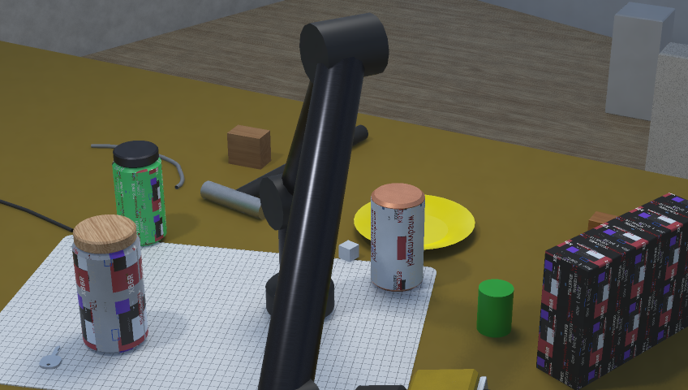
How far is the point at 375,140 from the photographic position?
1914mm

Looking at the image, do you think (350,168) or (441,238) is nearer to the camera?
(441,238)

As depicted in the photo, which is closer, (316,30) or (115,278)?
(316,30)

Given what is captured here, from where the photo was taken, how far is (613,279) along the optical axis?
4.184 feet

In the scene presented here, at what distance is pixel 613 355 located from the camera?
1330 millimetres

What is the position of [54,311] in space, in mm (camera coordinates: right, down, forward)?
(-350, 141, 1454)

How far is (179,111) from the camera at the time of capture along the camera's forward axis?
2029 mm

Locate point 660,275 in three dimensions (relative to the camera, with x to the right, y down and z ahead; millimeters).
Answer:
(352, 90, 1336)

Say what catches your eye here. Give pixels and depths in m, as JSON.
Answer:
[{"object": "jar", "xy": [109, 283], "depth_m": 1.326}, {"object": "can", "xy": [397, 236], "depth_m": 1.453}]

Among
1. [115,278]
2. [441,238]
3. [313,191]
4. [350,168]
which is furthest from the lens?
[350,168]

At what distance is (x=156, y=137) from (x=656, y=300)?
2.947ft

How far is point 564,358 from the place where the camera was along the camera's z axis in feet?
4.28

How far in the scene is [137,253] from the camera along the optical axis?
4.392ft

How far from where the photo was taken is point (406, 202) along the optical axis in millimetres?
1441

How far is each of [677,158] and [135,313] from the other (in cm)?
225.2

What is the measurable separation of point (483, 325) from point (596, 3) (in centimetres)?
388.9

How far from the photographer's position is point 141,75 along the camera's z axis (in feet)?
7.16

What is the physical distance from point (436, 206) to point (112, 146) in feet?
1.79
